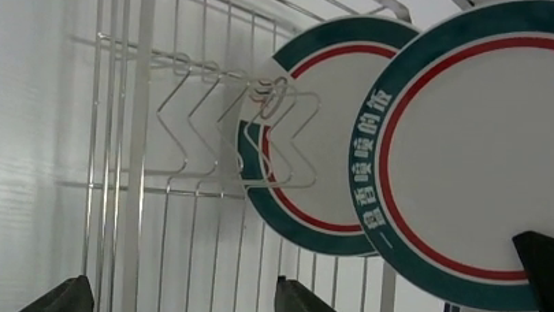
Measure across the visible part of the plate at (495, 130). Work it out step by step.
Real size ≈ 19.4 cm
Edges: (493, 4), (493, 309)
Size in the image = 309 - 4 = 305 px
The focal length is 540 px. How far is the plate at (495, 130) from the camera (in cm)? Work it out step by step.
Depth = focal length * real size / size in the image = 540 * 19.4 / 305 = 34.3 cm
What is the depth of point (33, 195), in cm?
37.9
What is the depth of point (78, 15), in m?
0.393
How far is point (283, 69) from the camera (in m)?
0.476
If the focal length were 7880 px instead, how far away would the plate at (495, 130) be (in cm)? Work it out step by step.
Depth = focal length * real size / size in the image = 7880 * 19.4 / 305 = 501.2 cm
